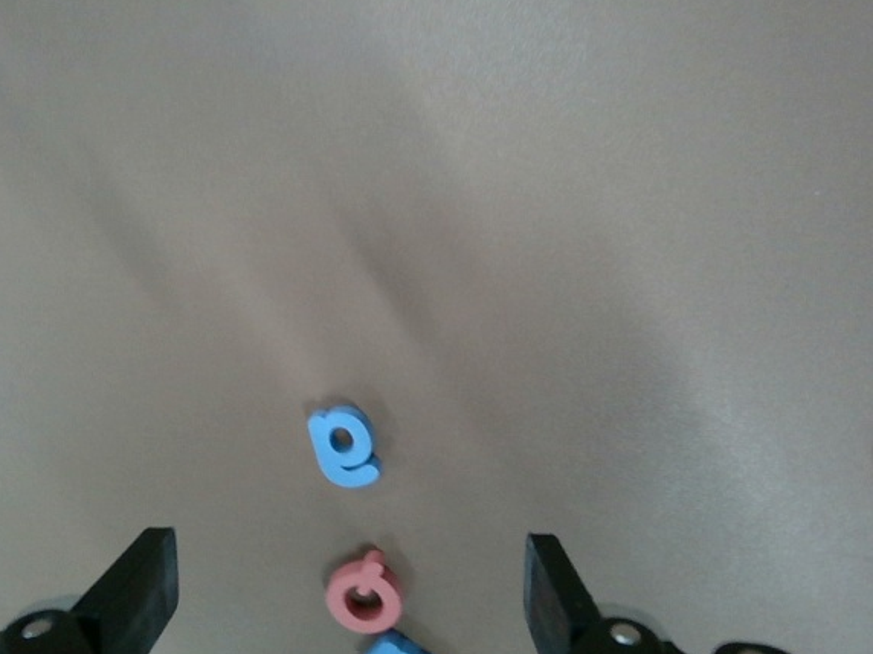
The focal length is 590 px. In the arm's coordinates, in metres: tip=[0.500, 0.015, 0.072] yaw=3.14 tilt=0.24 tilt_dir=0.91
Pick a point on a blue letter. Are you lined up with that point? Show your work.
Blue letter: at (348, 464)
Going straight down, the gripper lands at: (391, 437)
Error right in the picture ≈ -0.016 m
Error up in the picture ≈ -0.009 m
Picture right, in the arm's axes = (cos(yaw), sin(yaw)) = (cos(3.14), sin(3.14)) = (-1.000, 0.002)
Picture up, in the arm's axes = (-sin(yaw), cos(yaw)) = (-0.002, -1.000)
Move = error right × picture right + error up × picture up = -0.016 × (-1.000, 0.002) + (-0.009) × (-0.002, -1.000) = (0.016, 0.009) m
New position = tip + move = (0.500, 0.015) + (0.016, 0.009) = (0.516, 0.024) m
Length of the move = √(0.016² + 0.009²) = 0.018 m
Lined up (within 0.02 m)? 0.018 < 0.02, so yes
